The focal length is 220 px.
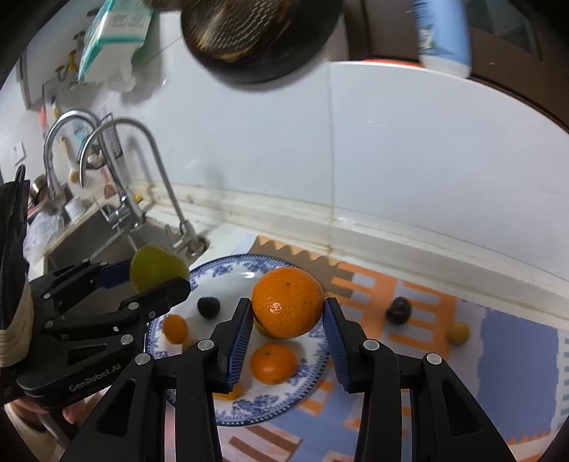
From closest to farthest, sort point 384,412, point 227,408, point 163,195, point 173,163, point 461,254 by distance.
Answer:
point 384,412 → point 227,408 → point 461,254 → point 173,163 → point 163,195

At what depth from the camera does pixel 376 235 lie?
0.26 meters

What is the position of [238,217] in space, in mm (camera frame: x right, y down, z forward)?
(-87, -47, 376)

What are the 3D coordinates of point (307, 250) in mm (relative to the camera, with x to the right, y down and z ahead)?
(27, 8, 310)

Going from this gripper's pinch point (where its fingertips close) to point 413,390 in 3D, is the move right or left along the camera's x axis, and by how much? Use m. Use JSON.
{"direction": "right", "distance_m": 0.045}

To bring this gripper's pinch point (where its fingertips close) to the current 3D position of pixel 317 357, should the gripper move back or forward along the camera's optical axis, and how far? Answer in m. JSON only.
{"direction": "forward", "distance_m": 0.055}

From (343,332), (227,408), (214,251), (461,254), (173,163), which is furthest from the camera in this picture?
(173,163)

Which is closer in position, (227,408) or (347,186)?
(227,408)

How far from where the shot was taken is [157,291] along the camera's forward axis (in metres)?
0.12

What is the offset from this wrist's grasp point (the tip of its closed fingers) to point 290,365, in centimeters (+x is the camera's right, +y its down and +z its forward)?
(0.1, 6.6, 3.7)

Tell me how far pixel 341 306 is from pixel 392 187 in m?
0.15

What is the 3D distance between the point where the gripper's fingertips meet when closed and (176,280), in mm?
81

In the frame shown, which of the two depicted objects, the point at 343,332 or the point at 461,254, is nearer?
the point at 343,332

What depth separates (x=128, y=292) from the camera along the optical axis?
31.3 centimetres

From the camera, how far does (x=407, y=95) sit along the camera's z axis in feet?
0.49

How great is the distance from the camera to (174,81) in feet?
0.85

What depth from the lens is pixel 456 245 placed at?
0.21m

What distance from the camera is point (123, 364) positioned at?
71 millimetres

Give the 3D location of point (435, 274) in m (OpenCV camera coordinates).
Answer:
(0.193, 0.040, 0.240)

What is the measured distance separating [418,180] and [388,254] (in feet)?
0.35

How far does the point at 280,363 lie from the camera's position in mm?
164

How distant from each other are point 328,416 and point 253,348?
0.10 meters

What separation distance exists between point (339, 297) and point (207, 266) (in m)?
0.18

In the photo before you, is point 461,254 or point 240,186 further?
point 240,186

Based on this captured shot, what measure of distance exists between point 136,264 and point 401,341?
10.03 inches

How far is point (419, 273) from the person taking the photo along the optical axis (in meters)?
0.25

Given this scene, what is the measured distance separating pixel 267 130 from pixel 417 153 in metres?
0.18
